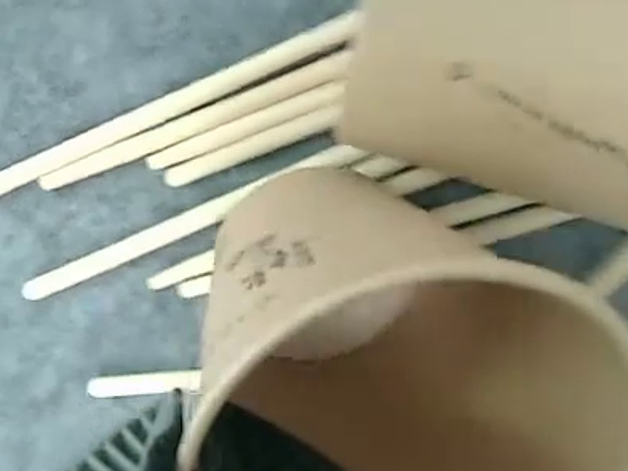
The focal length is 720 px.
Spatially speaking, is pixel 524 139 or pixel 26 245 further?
pixel 26 245

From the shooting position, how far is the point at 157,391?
0.19m

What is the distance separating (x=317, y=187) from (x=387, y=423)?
55mm

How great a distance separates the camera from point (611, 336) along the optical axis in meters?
0.11

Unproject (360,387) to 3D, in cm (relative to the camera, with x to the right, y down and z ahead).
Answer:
(1.1, 3.7, 17.3)

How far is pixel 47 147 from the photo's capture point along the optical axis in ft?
0.62

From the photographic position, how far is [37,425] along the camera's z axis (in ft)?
0.63

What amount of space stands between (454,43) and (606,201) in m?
0.04

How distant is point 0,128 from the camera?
7.47 inches

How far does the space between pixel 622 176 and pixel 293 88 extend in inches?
3.28

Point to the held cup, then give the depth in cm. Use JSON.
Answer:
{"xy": [427, 388], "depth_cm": 16.1}

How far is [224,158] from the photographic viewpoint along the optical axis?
0.19m

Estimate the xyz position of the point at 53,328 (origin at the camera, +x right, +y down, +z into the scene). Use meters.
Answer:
(-0.071, 0.025, 0.192)

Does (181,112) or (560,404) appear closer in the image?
(560,404)

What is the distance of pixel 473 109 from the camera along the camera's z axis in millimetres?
137

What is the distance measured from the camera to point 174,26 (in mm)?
190

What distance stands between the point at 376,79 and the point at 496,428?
71mm
